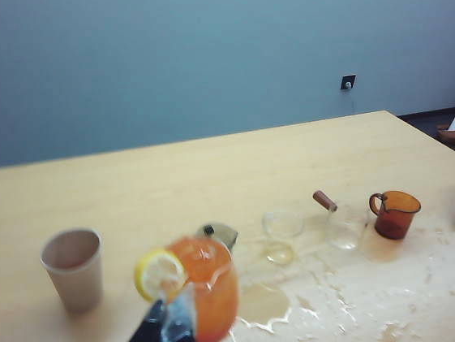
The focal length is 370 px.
Prompt: After swapping the paper cup at pixel column 70, row 256 with the lemon slice at pixel column 160, row 276, is the paper cup at pixel column 70, row 256 on the right or left side of the lemon slice at pixel column 160, row 276, as seen by the camera?
Response: right

Prompt: A rope from the camera is just long enough to reach the paper cup at pixel column 70, row 256. Would it reach the lemon slice at pixel column 160, row 276 too?
Response: yes

Prompt: Suppose a hand passes sideways just in front of the lens, blocking the paper cup at pixel column 70, row 256 later than the lemon slice at pixel column 160, row 276. From which side, left or right, did it enter?
Response: right

